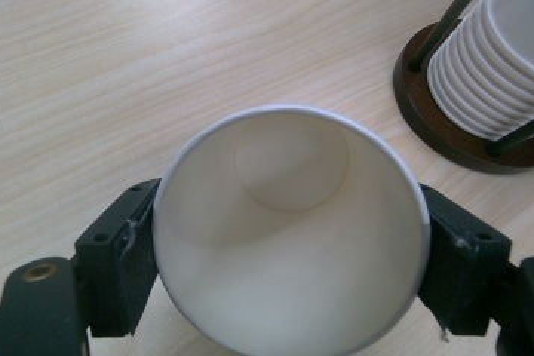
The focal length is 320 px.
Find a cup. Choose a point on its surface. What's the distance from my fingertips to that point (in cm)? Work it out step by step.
Where the fingertips would meet: pixel (274, 196), depth: about 11.2 cm
Cup: pixel (322, 244), depth: about 9.8 cm
Ahead = object depth - fingertip depth = 9.8 - 11.2 = -1.4 cm
Right of the fingertips: about 1.4 cm
Down from the fingertips: about 1.4 cm
Distance = sqrt(ahead^2 + right^2 + down^2) = sqrt((-1.4)^2 + 1.4^2 + 1.4^2) = 2.4 cm
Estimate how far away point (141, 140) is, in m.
0.173
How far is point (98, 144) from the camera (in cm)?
17.0
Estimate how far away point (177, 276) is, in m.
0.083
